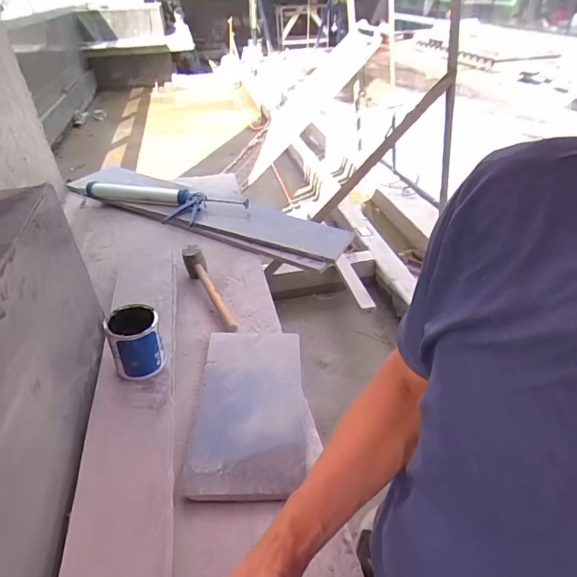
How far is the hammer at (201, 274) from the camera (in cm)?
113.3
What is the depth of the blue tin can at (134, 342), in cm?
82.9
